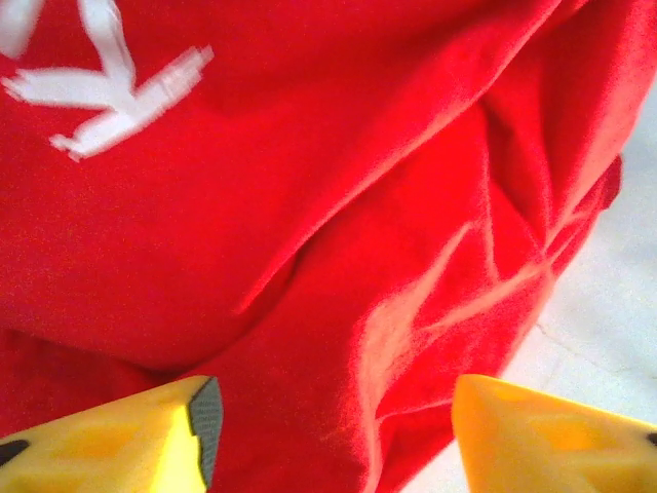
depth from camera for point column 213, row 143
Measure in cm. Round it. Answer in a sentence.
Point column 213, row 143 appears at a camera distance of 13 cm.
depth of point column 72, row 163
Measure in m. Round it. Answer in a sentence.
The depth of point column 72, row 163 is 0.12 m.
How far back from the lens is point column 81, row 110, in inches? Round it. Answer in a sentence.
From the viewpoint of this photo, point column 81, row 110 is 5 in away.
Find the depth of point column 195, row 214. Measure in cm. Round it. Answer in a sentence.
The z-distance from the camera to point column 195, row 214 is 12 cm.
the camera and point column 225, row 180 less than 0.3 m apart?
Yes
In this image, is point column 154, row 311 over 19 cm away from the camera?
No
